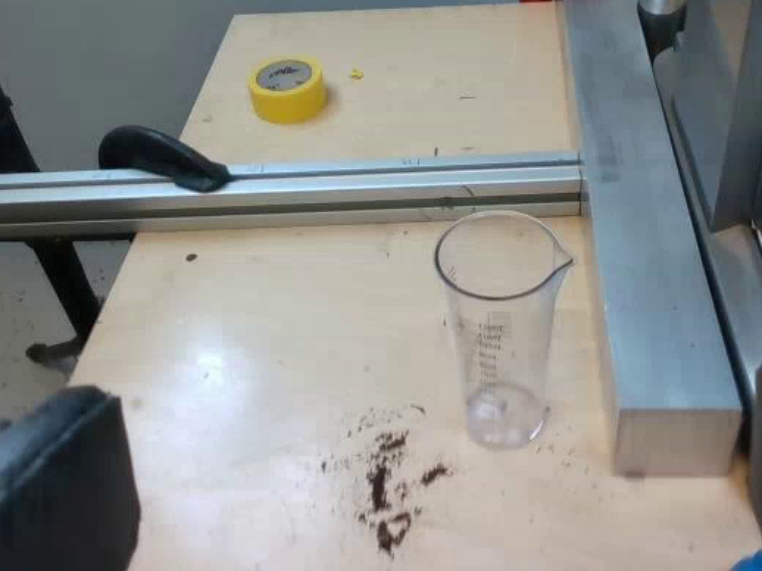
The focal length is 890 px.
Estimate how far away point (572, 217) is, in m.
0.544
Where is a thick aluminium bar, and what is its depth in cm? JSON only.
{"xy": [639, 233], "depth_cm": 45.5}
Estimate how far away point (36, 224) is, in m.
0.570
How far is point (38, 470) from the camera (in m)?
0.091
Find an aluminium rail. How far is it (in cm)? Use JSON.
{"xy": [262, 189], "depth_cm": 54.5}
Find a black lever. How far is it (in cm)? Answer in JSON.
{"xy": [161, 155], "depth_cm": 54.9}
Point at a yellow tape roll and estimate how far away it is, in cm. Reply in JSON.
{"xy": [287, 89], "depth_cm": 63.8}
